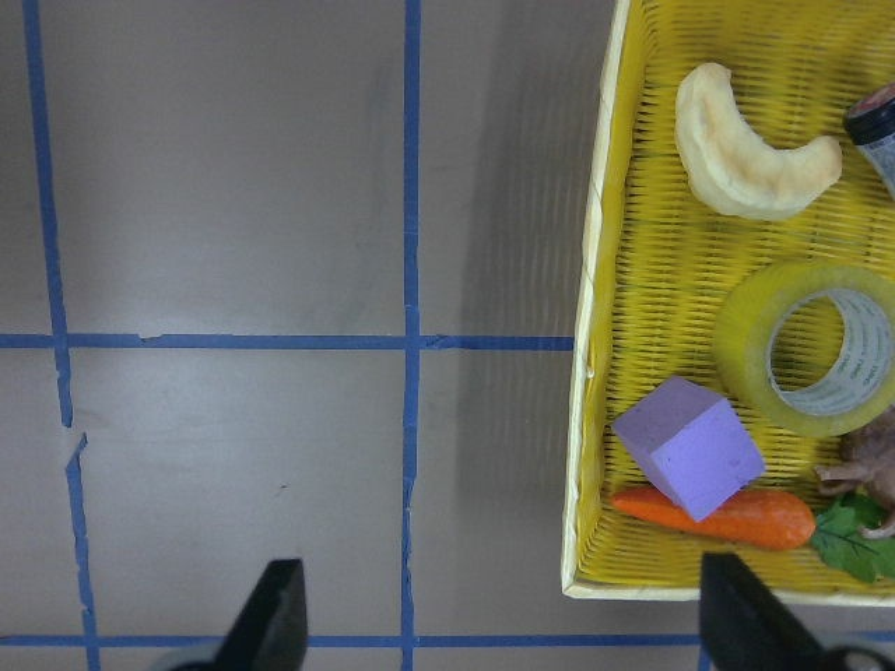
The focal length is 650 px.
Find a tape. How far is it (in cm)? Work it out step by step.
Position in the image: (856, 390)
Opposite edges: (804, 262), (804, 434)
Size in pixels = 434 - 262 = 172 px
Actual size: about 11.1 cm
Depth = focal length * actual size / size in pixels = 650 * 11.1 / 172 = 41.9 cm
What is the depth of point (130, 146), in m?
0.43
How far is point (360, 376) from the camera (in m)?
0.46
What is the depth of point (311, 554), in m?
0.49
